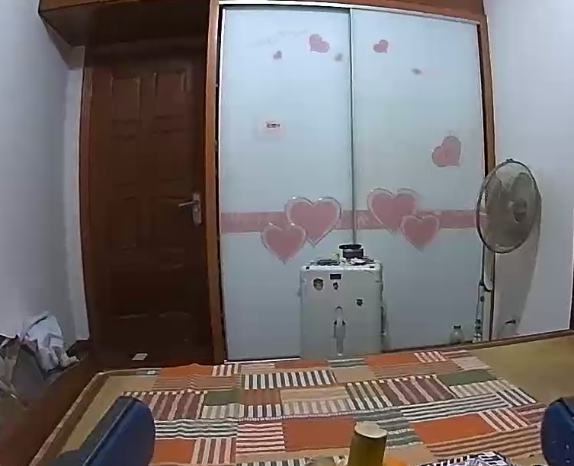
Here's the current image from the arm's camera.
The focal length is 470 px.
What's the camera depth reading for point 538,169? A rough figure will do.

7 ft

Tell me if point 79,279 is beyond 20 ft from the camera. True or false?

False

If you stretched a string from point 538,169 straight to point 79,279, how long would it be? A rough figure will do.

9 ft

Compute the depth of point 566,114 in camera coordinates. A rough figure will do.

6 ft

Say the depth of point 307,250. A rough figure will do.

8 ft

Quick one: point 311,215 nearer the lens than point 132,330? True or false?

True

